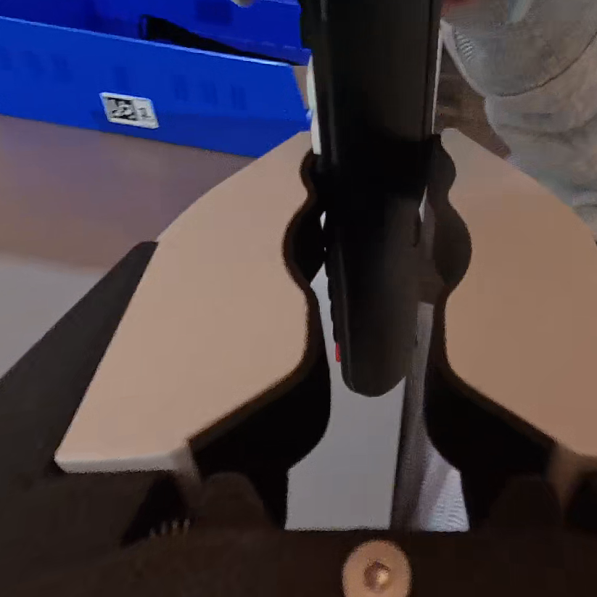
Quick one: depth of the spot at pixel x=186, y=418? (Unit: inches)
around 2.9 in
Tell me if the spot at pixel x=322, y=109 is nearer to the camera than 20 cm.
yes
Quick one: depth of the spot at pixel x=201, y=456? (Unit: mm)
around 71 mm
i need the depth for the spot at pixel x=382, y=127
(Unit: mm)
around 99 mm
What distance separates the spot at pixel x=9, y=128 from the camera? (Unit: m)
around 0.509 m
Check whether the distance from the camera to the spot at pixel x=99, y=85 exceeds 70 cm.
no
